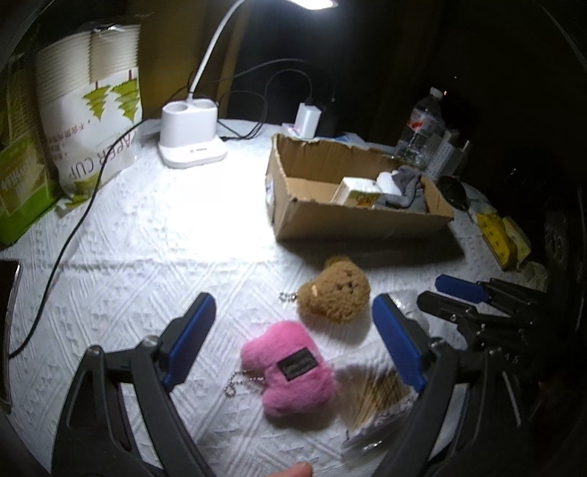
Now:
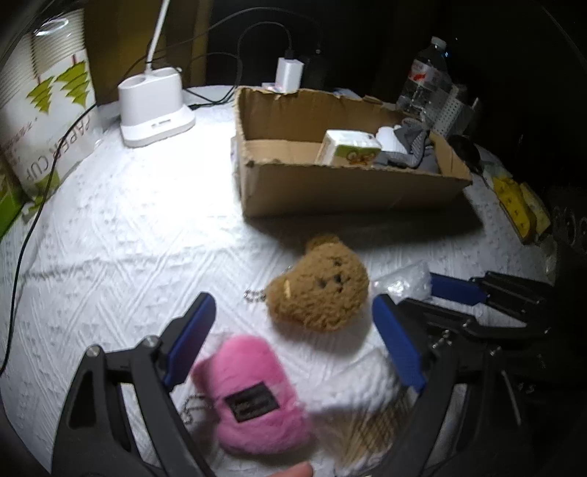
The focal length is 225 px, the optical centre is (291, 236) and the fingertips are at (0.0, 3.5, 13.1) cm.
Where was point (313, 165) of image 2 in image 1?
[337, 205]
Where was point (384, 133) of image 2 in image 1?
[383, 177]
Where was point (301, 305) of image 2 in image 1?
[325, 301]
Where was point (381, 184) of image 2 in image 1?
[380, 220]
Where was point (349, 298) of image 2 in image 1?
[358, 298]
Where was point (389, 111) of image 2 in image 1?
[389, 159]
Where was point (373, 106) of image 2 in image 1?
[376, 155]
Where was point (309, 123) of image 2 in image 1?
[325, 167]
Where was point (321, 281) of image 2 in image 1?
[338, 286]
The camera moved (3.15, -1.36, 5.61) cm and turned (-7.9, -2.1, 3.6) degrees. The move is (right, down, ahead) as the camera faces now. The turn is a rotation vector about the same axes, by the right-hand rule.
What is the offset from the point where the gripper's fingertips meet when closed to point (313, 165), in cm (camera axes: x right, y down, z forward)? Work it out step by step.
Same point in image 1: (337, 205)
Lens distortion: small
Without the rotation = (337, 205) rotated by (7.9, 2.1, -3.6) degrees = (344, 169)
Shift in x = 344 - 313 = 31 px
Pixels from centre = 344 - 291 = 53 px
Depth = (focal length * move right - pixels from centre * move ahead) / shift = (225 * 3.15 - 53 * 5.61) / 31 = (708.75 - 297.33) / 31 = 411.42 / 31 = 13.3 cm
Right of the camera: about 1.4 cm
Down from the camera: about -4.4 cm
From the fingertips = (right, down, depth) - fingertips = (1.4, -4.4, 13.3) - (0.0, 3.5, 13.1) = (1.4, -7.9, 0.2) cm
Between the fingers? no
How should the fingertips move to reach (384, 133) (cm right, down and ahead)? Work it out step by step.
Same point in image 1: (383, 177)
Lens distortion: too large to triangulate
Estimated depth: about 25.1 cm
Right of the camera: about 12.1 cm
Down from the camera: about -13.5 cm
From the fingertips = (right, down, depth) - fingertips = (12.1, -13.5, 25.1) - (0.0, 3.5, 13.1) = (12.1, -17.0, 12.0) cm
Between the fingers? no
